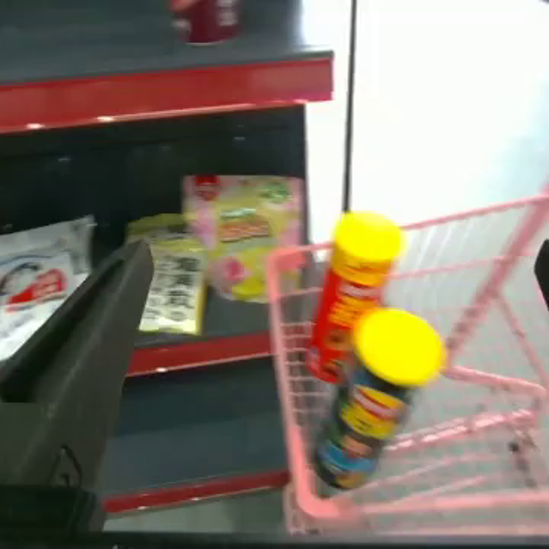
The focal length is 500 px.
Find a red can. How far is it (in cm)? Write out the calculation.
Position in the image: (205, 28)
Endpoints: (174, 22), (237, 22)
Size in the image = 237 - 174 = 63 px
Real size ≈ 6.0 cm
Distance from the camera = focal length · real size / size in the image = 500 · 6.0 / 63 = 47.6 cm
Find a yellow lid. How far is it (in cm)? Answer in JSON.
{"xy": [398, 343], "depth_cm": 36.4}
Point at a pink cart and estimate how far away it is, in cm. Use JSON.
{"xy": [504, 427], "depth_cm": 104.3}
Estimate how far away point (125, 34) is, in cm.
52.0
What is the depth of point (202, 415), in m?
1.062
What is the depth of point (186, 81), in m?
0.455
